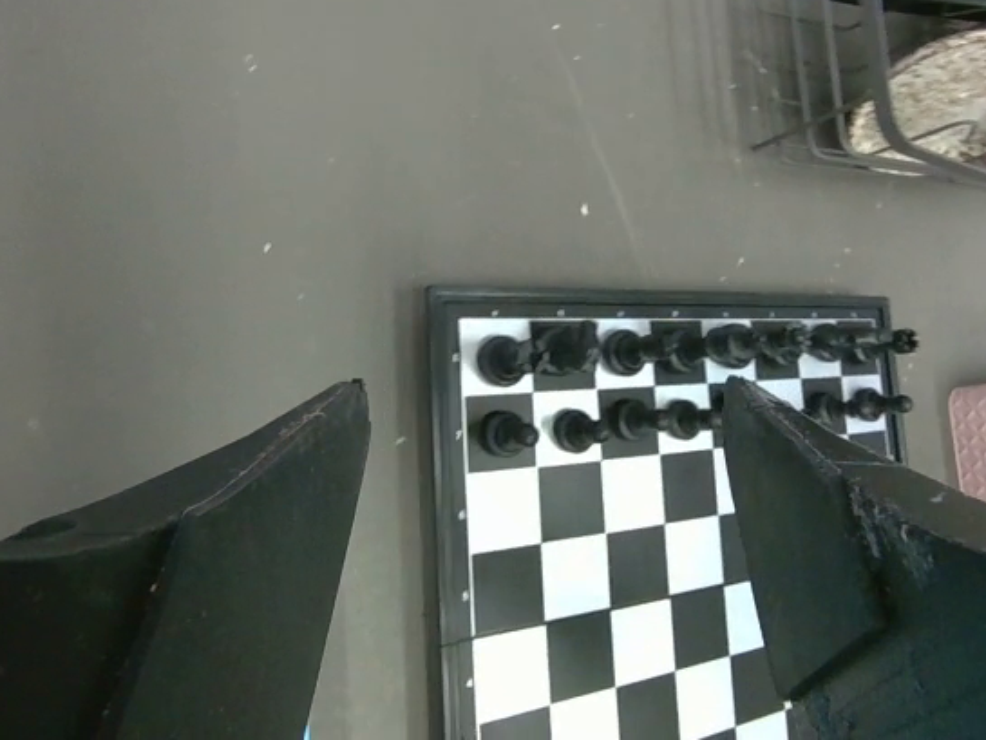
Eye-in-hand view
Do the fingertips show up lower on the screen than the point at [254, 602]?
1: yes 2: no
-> 2
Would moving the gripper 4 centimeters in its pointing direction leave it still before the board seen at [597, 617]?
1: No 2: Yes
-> 1
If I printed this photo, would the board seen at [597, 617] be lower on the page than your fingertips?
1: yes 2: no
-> 1
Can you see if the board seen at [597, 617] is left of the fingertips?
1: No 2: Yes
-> 1
